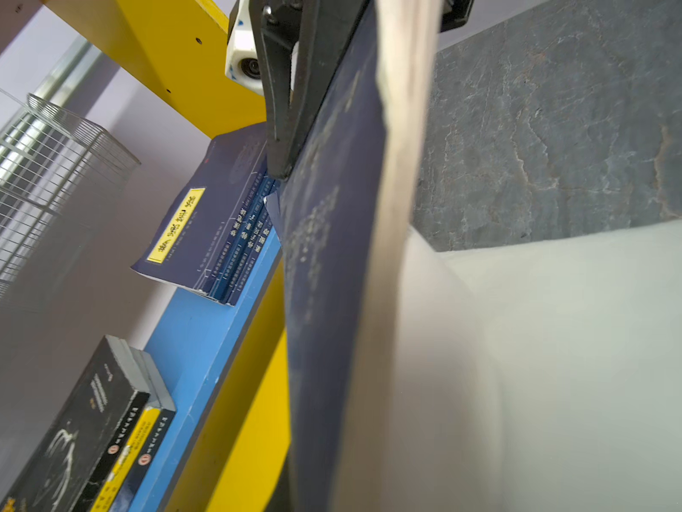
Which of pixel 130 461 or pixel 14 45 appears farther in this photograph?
pixel 14 45

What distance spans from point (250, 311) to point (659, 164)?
0.346m

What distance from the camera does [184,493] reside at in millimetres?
79

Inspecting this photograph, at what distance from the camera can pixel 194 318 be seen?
1.022 feet

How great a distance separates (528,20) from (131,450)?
0.622 m

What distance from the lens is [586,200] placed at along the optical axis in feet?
0.811

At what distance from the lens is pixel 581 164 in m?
0.262

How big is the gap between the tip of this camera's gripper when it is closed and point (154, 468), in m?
0.049

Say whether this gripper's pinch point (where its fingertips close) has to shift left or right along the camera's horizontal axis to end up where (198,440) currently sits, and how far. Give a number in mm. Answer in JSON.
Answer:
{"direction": "left", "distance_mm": 37}

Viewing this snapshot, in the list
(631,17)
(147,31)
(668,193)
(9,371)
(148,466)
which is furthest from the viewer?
(9,371)

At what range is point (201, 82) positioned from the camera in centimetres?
29.8

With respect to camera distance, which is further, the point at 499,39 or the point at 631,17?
the point at 499,39

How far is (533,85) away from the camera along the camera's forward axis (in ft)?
1.091

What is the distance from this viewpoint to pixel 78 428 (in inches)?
10.06

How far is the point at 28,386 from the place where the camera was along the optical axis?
1.415 feet

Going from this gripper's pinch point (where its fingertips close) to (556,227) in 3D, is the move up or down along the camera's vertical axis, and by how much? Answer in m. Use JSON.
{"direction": "up", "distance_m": 0.073}

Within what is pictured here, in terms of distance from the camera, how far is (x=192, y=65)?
28.0 centimetres

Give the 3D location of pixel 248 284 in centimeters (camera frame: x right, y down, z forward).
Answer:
(-8.7, 2.5, 26.4)

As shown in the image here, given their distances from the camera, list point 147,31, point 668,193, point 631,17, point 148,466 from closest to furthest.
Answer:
point 148,466 < point 668,193 < point 147,31 < point 631,17

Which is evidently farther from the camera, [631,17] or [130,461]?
[631,17]

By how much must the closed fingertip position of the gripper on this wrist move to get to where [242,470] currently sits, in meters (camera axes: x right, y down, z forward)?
(-0.116, 0.193, 0.253)

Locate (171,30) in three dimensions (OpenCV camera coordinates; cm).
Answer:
(-15.2, -18.8, 24.8)

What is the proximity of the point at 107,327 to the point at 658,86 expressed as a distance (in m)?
0.759

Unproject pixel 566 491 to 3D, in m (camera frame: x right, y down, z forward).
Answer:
(0.128, 0.126, 0.171)

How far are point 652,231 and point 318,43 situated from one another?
0.263 m

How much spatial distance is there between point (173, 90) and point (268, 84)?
29.6 cm

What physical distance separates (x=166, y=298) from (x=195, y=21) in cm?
46.3
